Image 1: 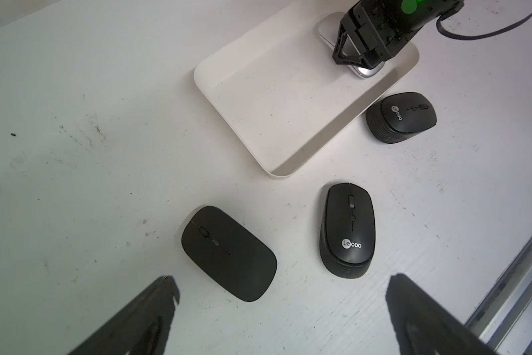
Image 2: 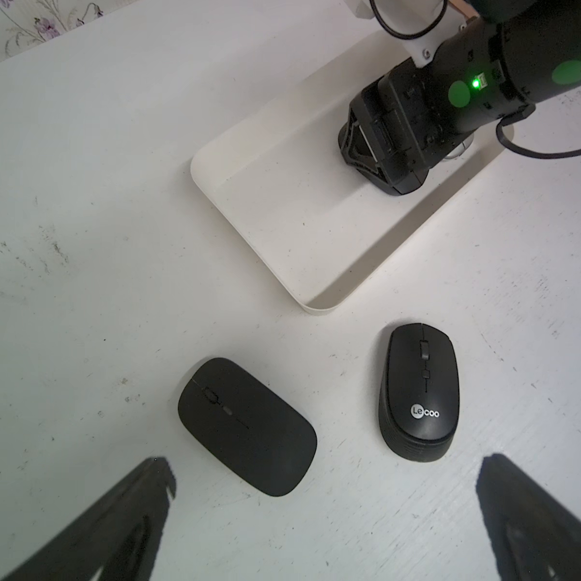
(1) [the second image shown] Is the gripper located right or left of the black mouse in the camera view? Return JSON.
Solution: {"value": "left"}
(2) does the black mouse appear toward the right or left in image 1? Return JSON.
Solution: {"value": "right"}
